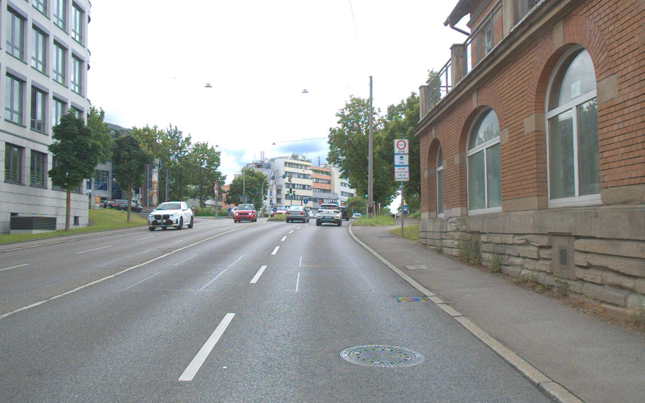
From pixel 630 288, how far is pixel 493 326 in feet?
6.11

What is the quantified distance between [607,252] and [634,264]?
632mm

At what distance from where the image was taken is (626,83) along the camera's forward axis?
7.13 meters

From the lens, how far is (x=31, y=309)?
826 cm

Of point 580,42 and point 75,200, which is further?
point 75,200

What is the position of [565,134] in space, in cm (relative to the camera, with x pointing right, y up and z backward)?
(397, 104, -925)

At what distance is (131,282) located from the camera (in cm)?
1077

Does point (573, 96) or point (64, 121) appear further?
point (64, 121)

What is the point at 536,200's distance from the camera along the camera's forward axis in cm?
1007

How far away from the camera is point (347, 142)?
55.6 meters

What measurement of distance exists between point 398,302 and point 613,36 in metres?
4.61

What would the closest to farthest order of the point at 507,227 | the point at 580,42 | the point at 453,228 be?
1. the point at 580,42
2. the point at 507,227
3. the point at 453,228

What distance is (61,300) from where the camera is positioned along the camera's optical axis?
8.96 m

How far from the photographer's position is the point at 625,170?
23.6 ft

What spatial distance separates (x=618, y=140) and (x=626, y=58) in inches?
39.1

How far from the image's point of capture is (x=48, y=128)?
3459 centimetres

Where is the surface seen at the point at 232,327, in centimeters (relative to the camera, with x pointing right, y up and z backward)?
(-113, -150, -710)

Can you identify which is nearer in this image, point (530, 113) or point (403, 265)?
point (530, 113)

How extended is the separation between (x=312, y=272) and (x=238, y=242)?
29.4 feet

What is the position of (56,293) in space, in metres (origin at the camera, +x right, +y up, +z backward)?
(-4.55, -1.50, -9.73)

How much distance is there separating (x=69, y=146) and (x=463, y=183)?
941 inches

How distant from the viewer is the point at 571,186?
9.34m

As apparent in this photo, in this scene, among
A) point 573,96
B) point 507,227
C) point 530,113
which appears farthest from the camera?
point 507,227
